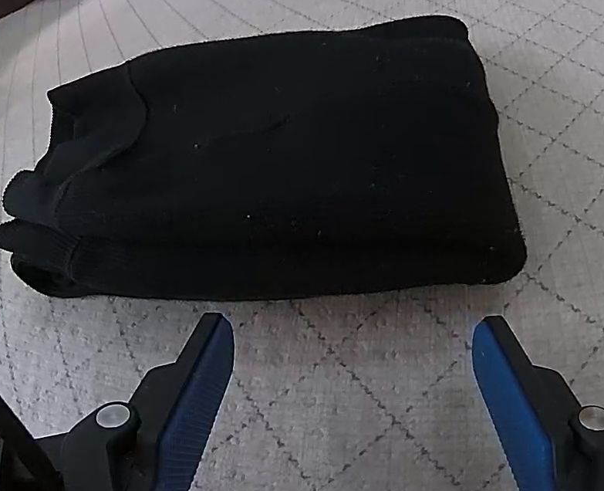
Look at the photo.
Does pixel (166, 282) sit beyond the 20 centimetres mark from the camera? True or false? false
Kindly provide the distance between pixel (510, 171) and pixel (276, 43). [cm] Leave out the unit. 11.8
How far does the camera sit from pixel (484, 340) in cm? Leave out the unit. 10.9
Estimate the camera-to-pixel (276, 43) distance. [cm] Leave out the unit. 19.8
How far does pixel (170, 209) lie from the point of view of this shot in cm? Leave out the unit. 15.2
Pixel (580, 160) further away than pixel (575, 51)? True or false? false
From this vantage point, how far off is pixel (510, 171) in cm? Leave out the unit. 18.8
